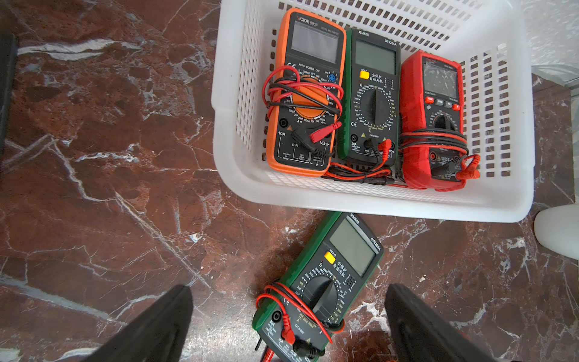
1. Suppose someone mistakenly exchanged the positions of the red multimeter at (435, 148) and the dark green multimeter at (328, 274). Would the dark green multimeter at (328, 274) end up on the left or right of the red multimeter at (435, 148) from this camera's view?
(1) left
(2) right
(2)
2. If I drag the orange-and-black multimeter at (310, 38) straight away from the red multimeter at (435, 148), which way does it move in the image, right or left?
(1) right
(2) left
(2)
